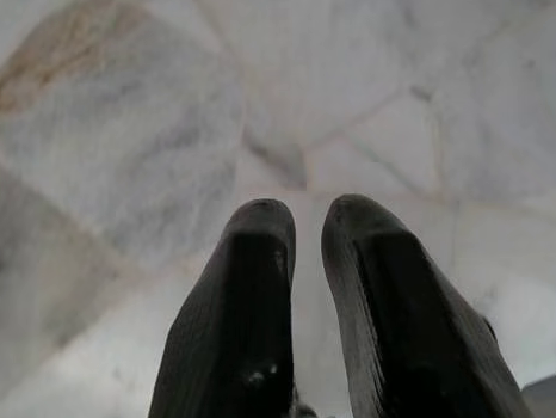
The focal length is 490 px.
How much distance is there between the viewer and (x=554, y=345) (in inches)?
25.89

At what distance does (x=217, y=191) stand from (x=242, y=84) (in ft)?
0.547

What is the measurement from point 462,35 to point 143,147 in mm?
527

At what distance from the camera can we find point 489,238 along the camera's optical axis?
677 millimetres

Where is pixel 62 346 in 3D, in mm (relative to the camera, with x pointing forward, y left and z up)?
(647, 286, -183)

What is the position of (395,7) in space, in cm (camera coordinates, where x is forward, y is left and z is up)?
(75.6, -18.8, 32.0)

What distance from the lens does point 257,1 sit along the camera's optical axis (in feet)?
2.455

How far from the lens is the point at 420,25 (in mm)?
752

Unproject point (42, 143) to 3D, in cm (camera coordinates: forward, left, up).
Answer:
(68.6, 33.9, 9.3)

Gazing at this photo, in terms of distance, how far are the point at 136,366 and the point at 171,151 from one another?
0.294 m

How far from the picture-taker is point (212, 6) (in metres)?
0.745

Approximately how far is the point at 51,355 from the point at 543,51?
0.867 metres

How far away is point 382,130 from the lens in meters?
0.700

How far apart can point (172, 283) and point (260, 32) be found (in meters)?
0.397

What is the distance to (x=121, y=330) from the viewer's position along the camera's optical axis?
0.651 meters

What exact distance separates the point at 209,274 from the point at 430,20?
0.792 m

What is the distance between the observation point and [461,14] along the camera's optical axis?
766 mm

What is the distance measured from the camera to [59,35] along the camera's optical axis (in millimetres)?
726
